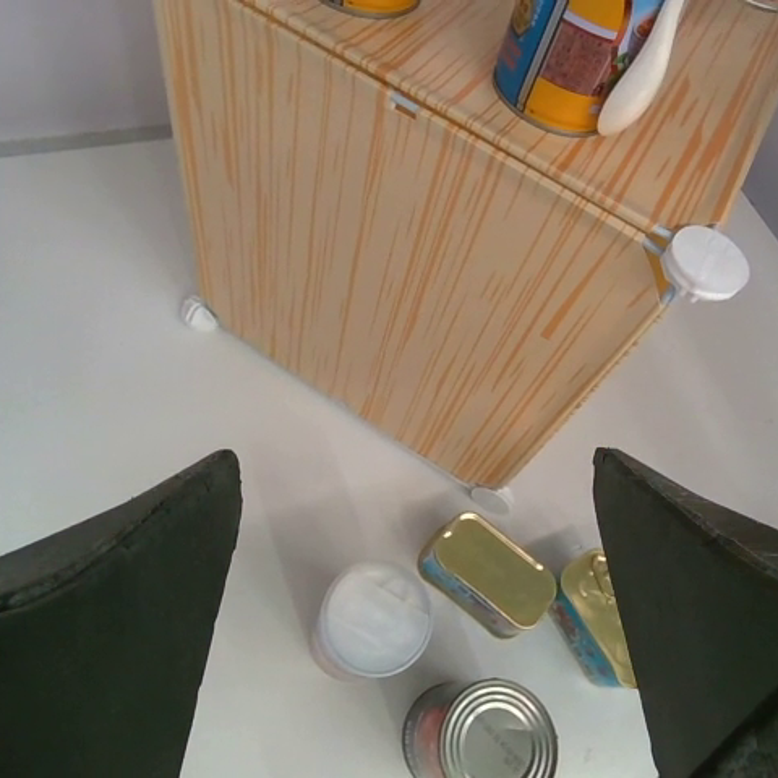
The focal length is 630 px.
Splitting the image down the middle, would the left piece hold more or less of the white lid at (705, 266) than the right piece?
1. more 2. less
2
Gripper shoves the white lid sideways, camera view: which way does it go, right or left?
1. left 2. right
2
